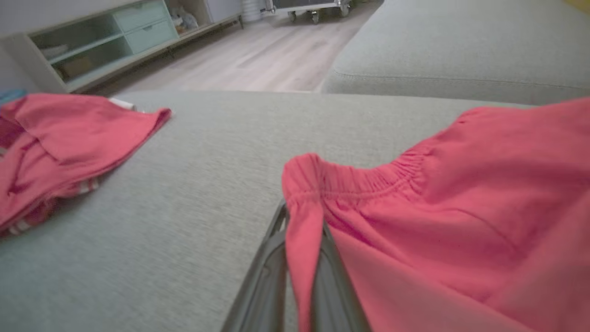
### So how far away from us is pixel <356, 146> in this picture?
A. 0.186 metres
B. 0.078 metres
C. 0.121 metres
A

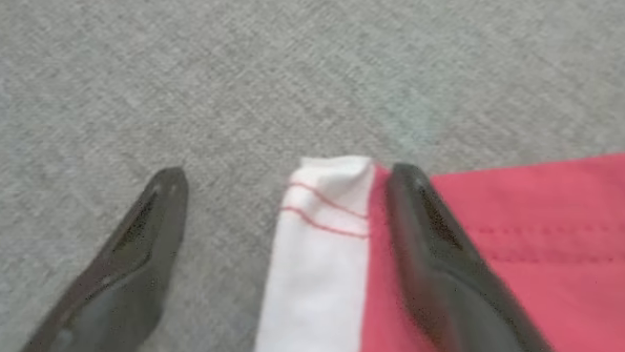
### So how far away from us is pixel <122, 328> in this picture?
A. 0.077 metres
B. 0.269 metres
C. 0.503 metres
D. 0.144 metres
A

